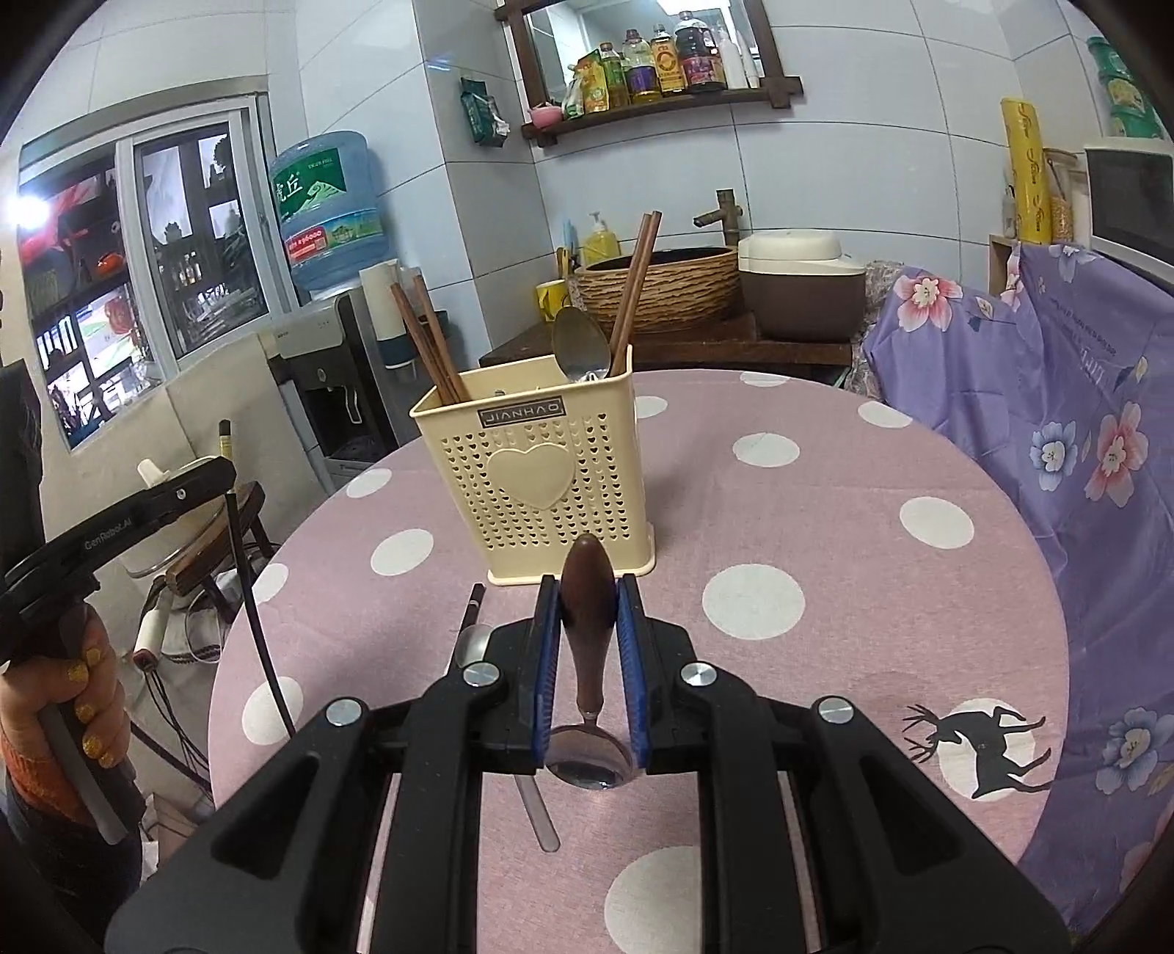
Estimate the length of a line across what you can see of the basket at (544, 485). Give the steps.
Real span ≈ 13.1 cm
Edges: (445, 482), (640, 460)
Apparent span = √((640 - 445)² + (482 - 460)²) = 196 px
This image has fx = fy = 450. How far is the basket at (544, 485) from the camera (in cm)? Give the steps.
Distance from the camera = focal length × real span / apparent span = 450 × 13.1 / 196 = 30.1 cm
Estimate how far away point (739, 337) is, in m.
0.764
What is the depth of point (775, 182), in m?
0.896
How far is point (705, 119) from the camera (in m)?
0.864
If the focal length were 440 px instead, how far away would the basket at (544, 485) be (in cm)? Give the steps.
Distance from the camera = focal length × real span / apparent span = 440 × 13.1 / 196 = 29.4 cm
